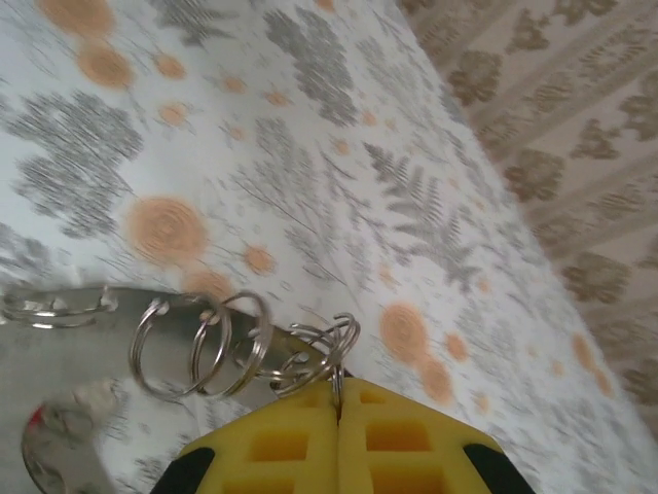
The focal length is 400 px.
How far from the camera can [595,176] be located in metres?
0.444

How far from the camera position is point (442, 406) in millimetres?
284

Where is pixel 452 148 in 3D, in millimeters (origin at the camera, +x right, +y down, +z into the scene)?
(132, -107, 438)

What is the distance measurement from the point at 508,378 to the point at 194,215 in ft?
0.937

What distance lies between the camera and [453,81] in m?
0.516

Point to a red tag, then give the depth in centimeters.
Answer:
(37, 417), 15.6 centimeters

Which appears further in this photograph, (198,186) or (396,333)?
(396,333)

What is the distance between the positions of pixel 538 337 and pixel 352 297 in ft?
0.758

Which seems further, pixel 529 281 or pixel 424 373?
pixel 529 281

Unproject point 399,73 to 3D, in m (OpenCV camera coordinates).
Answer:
(0.073, -0.187, 0.433)

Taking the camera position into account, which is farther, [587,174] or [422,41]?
[422,41]

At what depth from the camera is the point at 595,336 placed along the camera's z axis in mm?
495

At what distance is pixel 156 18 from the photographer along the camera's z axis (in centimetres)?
26.8

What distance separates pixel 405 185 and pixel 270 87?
0.141 m

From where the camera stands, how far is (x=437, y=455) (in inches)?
2.39

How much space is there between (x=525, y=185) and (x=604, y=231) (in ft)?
0.328

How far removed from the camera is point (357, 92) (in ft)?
1.224

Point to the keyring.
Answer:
(221, 345)

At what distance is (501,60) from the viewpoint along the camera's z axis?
47.2 cm
